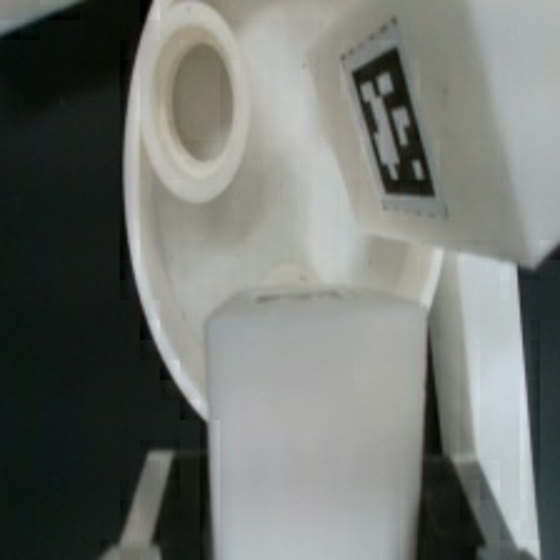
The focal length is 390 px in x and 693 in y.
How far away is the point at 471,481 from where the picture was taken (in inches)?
3.10

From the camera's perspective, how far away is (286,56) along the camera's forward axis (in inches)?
5.48

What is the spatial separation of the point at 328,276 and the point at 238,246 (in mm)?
34

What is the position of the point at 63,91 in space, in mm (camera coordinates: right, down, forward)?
(-79, -37, 142)

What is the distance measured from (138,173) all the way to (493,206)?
0.317 ft

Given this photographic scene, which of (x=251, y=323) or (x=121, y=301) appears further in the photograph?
(x=121, y=301)

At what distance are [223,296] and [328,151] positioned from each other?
0.049m

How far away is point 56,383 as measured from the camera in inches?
6.02

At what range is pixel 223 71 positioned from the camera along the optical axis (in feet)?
0.462

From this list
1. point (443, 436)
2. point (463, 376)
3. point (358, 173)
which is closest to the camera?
point (358, 173)

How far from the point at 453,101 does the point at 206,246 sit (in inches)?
3.67

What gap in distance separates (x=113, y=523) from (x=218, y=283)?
73 millimetres

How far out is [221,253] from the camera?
144 mm

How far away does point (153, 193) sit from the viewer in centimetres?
13.4

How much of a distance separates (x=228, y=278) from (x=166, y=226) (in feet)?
0.080

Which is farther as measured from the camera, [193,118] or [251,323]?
[193,118]

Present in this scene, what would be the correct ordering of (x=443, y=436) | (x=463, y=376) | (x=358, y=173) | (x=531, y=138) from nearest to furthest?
1. (x=531, y=138)
2. (x=358, y=173)
3. (x=463, y=376)
4. (x=443, y=436)

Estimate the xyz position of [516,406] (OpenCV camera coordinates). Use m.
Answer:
(0.081, 0.026, 0.138)

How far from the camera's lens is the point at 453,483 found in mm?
78

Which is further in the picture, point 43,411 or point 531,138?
point 43,411

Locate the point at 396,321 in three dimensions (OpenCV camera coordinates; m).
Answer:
(0.019, 0.004, 0.067)

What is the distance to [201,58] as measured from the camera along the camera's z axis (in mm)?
140

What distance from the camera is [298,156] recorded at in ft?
0.470
